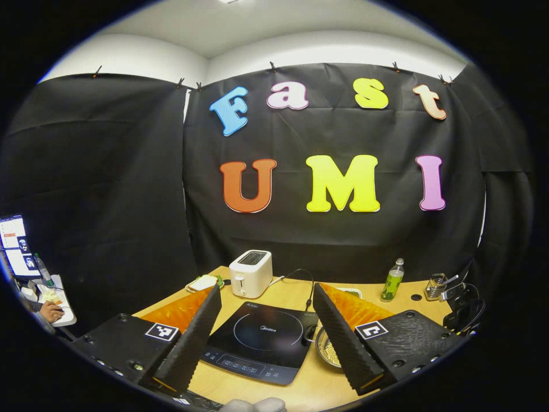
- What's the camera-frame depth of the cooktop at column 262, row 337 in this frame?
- 347 millimetres
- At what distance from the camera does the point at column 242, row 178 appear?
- 874 millimetres
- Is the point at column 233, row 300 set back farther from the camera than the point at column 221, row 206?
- no
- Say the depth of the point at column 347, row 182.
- 734 millimetres
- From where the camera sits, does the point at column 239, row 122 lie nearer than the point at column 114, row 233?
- no
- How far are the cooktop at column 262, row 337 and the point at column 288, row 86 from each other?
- 1164 millimetres
